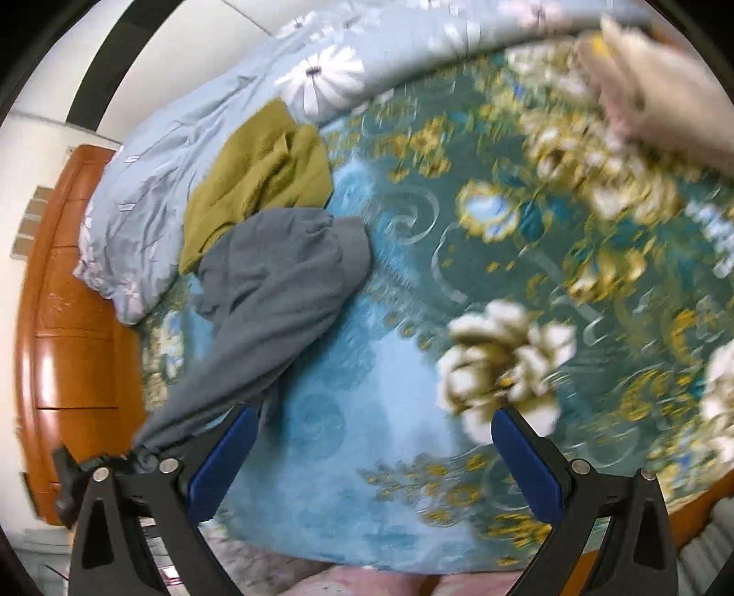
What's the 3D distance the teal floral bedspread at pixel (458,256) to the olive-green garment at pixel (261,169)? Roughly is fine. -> It's about 35 cm.
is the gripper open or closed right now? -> it's open.
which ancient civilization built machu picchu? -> the inca
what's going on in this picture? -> a gripper with blue pads is over a bed with a teal floral cover, with a grey garment, an olive-green cloth and some other fabric lying on it.
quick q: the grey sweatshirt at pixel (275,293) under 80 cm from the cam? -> Yes
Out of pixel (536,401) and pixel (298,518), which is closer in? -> Pixel (536,401) is closest.
